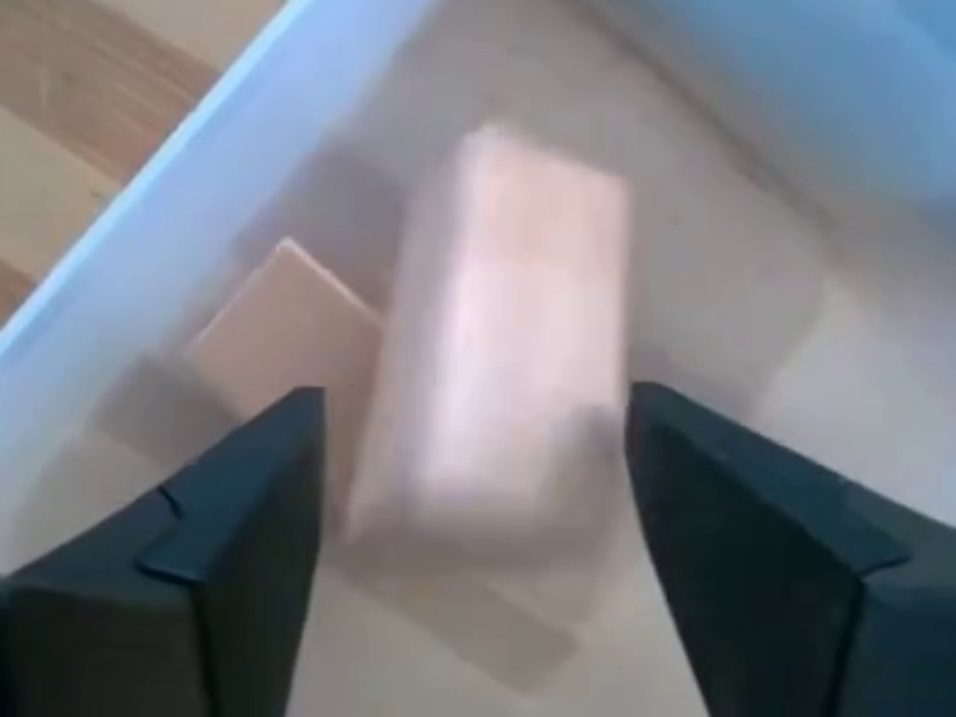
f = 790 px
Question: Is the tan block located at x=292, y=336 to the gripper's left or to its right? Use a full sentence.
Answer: Relative to the gripper, the tan block located at x=292, y=336 is on the left.

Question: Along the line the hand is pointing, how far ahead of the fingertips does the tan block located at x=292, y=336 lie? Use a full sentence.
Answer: Only counting the approach direction, the tan block located at x=292, y=336 is forward of the fingertip plane by 5.7 centimetres.

